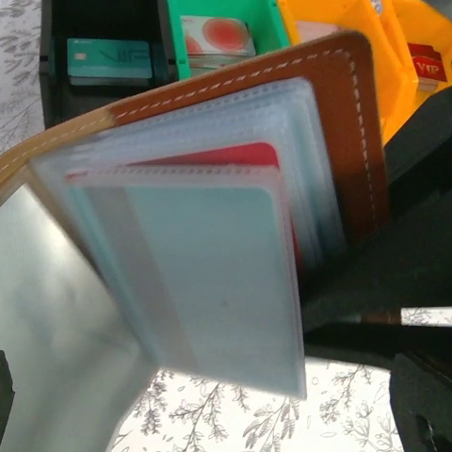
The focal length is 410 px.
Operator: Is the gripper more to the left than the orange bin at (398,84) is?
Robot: Yes.
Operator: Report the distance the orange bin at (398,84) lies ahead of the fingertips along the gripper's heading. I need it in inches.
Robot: 14.8 in.
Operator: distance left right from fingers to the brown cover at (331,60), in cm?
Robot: Right by 2.5 cm.
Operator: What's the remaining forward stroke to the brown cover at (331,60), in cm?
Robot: 1.4 cm.
